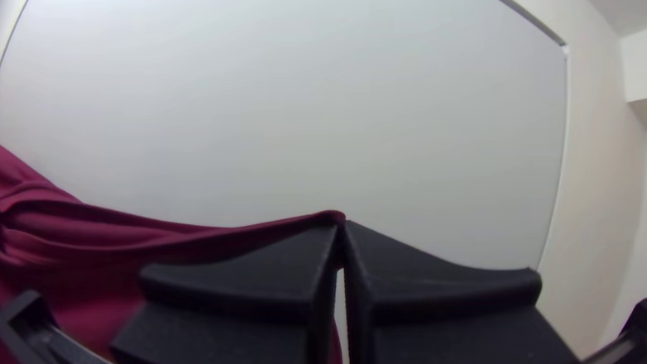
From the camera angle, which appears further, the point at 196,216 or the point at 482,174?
the point at 482,174

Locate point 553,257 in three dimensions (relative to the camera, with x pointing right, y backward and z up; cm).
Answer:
(68.1, -62.8, -25.2)

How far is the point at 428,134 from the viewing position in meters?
0.55

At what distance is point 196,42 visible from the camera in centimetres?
47.0

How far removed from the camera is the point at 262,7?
0.48 metres

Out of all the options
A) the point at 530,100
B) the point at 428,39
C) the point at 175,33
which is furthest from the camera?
the point at 530,100

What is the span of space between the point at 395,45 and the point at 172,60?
45.5 centimetres

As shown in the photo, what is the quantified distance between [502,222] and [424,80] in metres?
0.40

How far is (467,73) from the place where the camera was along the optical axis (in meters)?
0.54

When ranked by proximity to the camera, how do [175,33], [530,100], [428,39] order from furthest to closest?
[530,100] → [428,39] → [175,33]

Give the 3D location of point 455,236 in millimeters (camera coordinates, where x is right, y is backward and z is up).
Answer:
(295, -588, -129)

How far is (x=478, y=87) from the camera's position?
21.64 inches

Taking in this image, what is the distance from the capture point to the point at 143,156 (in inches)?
19.19

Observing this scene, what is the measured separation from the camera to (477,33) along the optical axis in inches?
21.05

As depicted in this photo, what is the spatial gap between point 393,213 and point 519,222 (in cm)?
37.5

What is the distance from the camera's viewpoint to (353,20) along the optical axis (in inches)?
19.73

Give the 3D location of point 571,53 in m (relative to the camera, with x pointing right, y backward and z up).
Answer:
(0.790, -0.574, 0.391)

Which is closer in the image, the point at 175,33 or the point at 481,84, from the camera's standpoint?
the point at 175,33

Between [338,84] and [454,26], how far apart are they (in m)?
0.32

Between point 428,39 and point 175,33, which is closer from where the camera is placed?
point 175,33

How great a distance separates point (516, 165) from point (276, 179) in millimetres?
569

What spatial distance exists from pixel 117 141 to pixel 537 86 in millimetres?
1021

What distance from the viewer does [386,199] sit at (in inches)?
21.90
